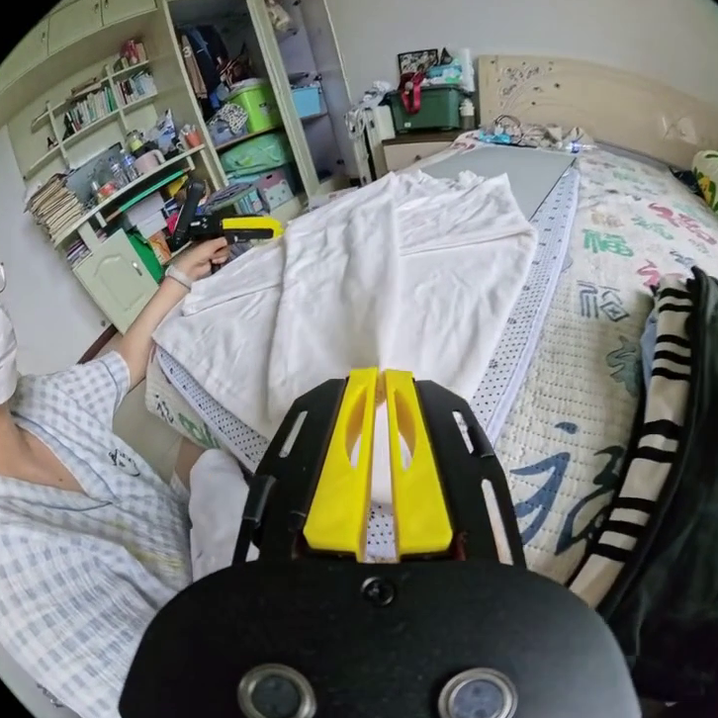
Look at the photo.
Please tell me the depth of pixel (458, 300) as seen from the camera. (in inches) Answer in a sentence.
The depth of pixel (458, 300) is 12.0 in.
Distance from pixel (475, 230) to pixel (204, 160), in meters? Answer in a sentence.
Measured in 3D, the distance from pixel (204, 160) to pixel (475, 230) is 2.285 m.
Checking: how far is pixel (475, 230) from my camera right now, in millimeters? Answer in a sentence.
Pixel (475, 230) lies at roughly 403 mm from the camera.
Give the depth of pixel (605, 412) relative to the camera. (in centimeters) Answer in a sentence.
Along the camera's viewing axis, pixel (605, 412) is 18.7 cm out.
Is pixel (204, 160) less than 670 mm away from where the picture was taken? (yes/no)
no
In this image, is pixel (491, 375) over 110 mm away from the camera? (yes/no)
yes
